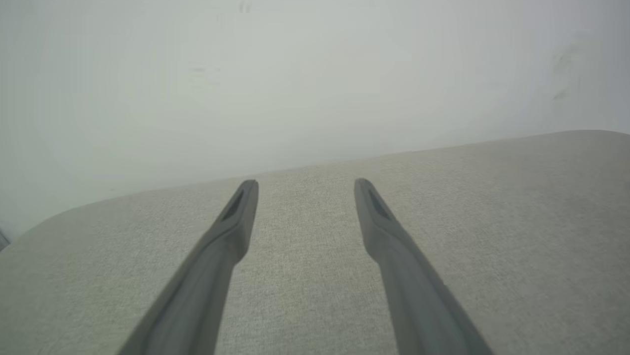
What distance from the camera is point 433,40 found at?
489 mm

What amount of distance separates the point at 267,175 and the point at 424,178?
0.805ft

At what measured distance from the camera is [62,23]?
1.279ft

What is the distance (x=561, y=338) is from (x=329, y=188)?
25.4 centimetres

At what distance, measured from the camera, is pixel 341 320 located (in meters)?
0.18

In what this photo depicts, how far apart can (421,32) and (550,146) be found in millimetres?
318

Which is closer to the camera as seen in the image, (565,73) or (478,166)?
(478,166)

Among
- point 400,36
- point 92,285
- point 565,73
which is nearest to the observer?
point 92,285

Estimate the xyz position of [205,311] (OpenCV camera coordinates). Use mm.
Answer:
(-29, 35, 64)

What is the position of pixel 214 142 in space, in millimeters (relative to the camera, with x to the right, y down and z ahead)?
(-222, -78, 531)

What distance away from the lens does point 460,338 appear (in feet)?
0.17

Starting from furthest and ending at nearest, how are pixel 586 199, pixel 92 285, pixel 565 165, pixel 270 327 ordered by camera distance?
pixel 565 165
pixel 586 199
pixel 92 285
pixel 270 327

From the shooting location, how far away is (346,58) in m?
0.48

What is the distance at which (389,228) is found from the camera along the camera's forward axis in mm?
79

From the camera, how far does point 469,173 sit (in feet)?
1.10

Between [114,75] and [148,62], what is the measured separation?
0.07 metres

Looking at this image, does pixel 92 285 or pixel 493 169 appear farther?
pixel 493 169

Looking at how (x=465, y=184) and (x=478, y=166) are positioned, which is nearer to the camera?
(x=465, y=184)

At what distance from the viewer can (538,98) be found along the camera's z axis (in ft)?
1.92

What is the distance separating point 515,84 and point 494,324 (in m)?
0.62

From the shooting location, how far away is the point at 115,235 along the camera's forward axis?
29.7cm

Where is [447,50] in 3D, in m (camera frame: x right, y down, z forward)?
(0.287, -0.273, 0.503)

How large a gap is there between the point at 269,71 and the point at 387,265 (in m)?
0.48
